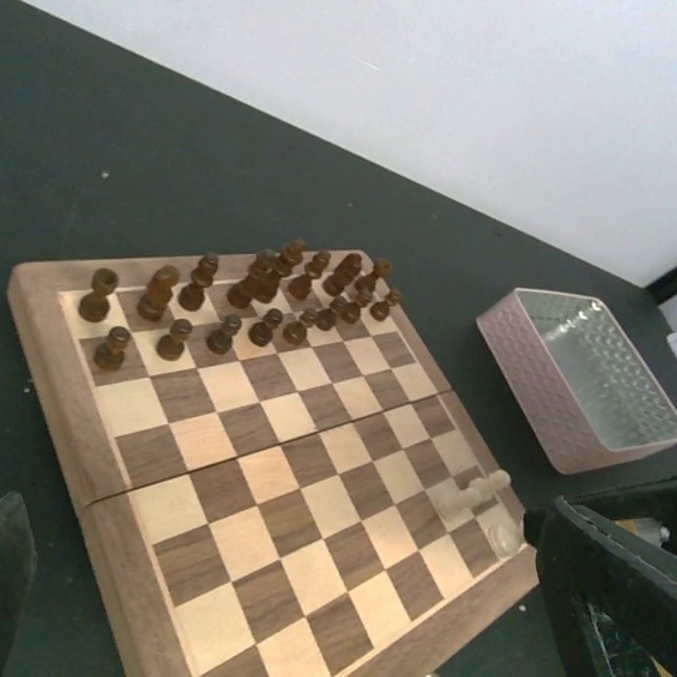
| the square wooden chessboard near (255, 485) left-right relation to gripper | Left. |
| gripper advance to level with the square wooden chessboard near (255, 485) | 16.7 cm. |
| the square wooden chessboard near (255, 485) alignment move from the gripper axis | Left 1.8 cm, then down 13.0 cm. |
